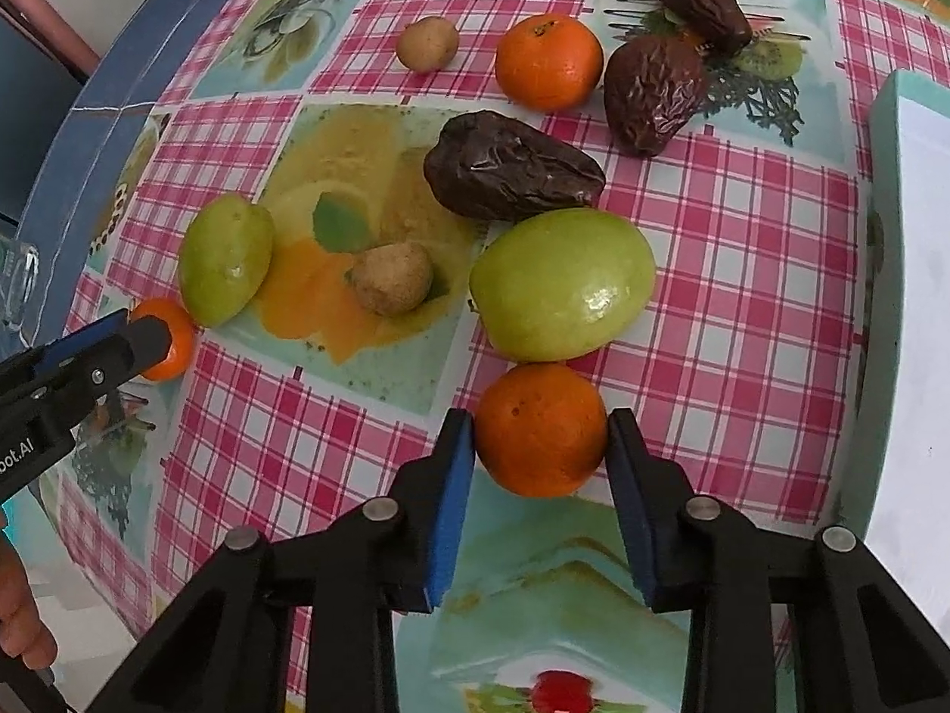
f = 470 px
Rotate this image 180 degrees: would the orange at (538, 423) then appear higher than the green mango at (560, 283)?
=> yes
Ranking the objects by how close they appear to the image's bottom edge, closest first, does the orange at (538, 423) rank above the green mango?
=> yes
